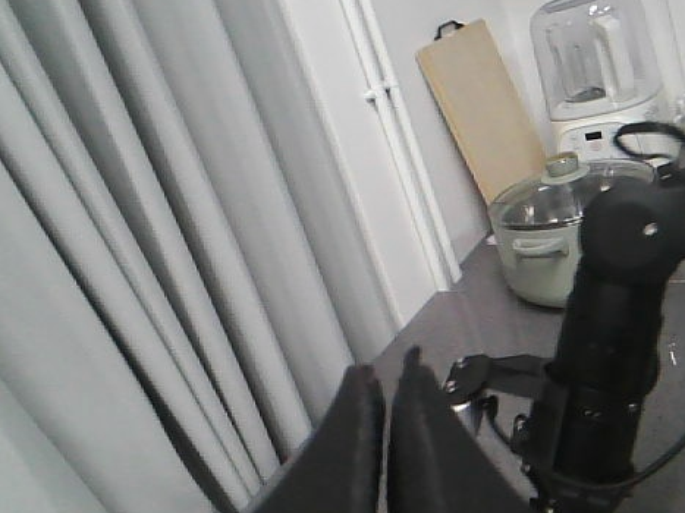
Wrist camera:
the point at (495, 53) camera depth = 1.414 m
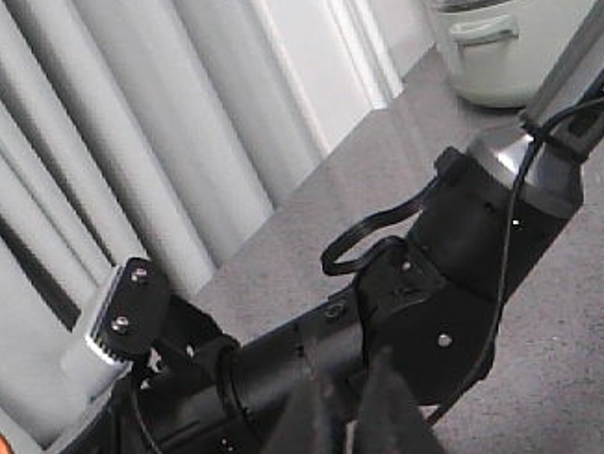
the point at (534, 393) camera depth = 0.603 m
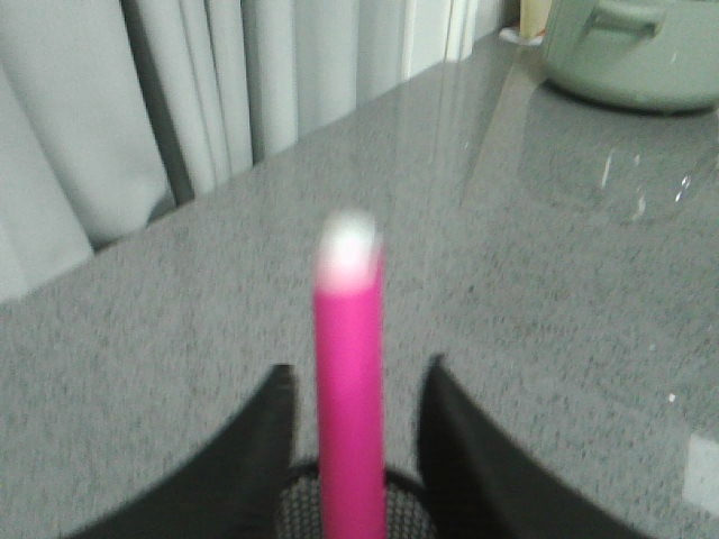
the point at (340, 173) camera depth = 0.549 m
